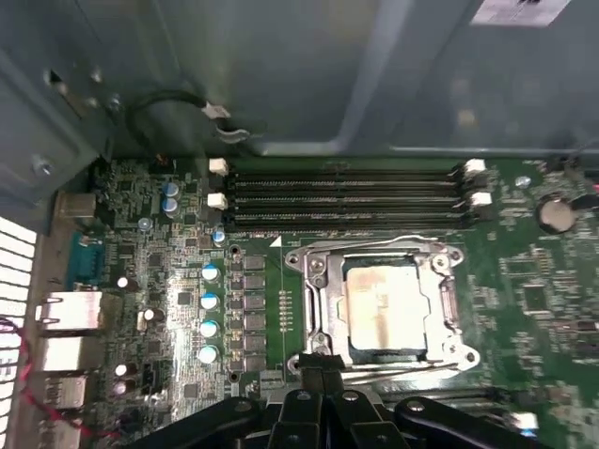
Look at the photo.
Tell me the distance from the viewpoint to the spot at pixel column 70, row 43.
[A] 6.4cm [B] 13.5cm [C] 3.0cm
[B] 13.5cm
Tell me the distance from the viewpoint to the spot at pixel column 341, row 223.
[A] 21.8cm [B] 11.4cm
[A] 21.8cm
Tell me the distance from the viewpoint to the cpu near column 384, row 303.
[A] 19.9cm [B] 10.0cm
[A] 19.9cm
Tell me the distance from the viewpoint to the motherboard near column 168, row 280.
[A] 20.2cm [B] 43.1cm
[A] 20.2cm
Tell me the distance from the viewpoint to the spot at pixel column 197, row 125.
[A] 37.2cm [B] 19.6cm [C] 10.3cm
[B] 19.6cm
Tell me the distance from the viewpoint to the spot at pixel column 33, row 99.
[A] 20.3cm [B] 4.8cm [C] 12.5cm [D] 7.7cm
[C] 12.5cm
